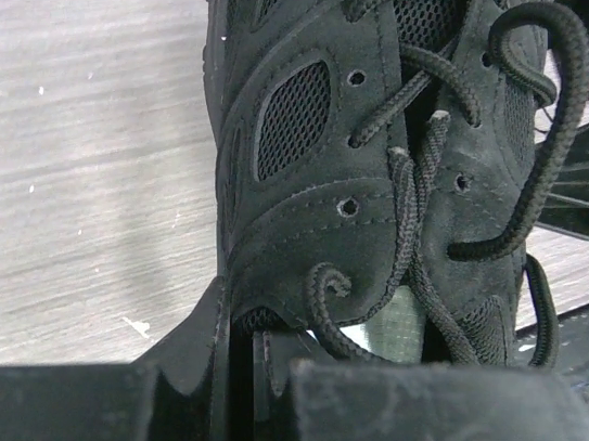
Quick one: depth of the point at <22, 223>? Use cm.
31.4cm
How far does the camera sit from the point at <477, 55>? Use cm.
10.9cm
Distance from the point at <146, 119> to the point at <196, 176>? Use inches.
2.3in
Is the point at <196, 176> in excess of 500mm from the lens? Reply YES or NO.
NO
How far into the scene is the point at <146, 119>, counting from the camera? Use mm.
351mm
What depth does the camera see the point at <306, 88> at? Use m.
0.108m
